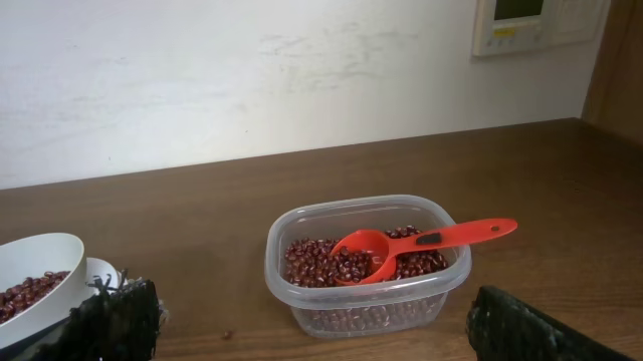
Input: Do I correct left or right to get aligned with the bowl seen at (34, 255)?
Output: Left.
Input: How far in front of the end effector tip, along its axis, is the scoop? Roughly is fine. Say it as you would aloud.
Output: One hundred forty millimetres.
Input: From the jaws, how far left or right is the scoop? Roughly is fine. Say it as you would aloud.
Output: One hundred twenty-two millimetres to the right.
